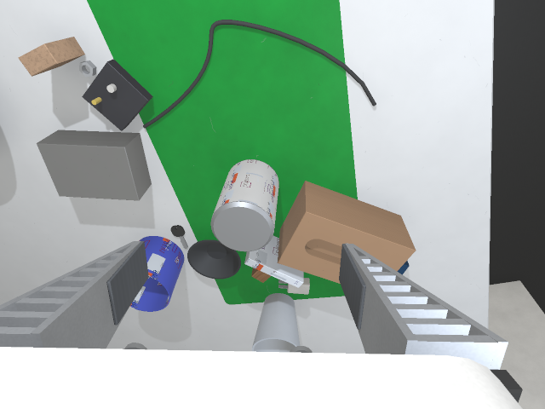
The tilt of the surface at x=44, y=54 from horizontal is 1 degree.
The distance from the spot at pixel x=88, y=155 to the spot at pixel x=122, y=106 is 0.077 m.
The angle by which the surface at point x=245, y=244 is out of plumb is 90 degrees.
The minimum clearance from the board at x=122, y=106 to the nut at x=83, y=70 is 0.006 m.
